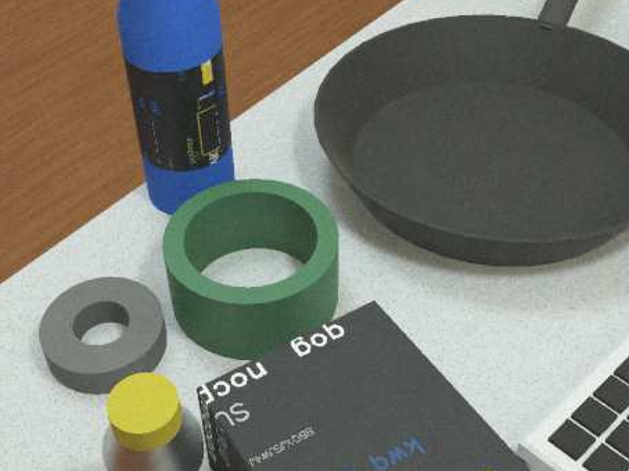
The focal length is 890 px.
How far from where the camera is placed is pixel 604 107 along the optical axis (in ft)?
2.113

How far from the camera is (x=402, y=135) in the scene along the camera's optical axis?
0.636 metres

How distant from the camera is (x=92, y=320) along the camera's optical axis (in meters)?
0.514

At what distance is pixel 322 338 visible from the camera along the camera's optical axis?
426mm

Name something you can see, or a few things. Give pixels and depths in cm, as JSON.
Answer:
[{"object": "bottle", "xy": [157, 468], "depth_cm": 36.9}]

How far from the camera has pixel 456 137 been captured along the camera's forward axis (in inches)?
24.93

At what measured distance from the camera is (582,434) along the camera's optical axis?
44.8cm

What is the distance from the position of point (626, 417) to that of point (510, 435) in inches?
2.22

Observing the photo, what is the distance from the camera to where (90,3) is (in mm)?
2290

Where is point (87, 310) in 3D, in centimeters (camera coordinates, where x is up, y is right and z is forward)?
(-4.4, -13.1, 50.7)

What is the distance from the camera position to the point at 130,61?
20.01 inches

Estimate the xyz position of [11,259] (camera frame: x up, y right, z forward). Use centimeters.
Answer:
(-4.6, -56.5, 162.8)
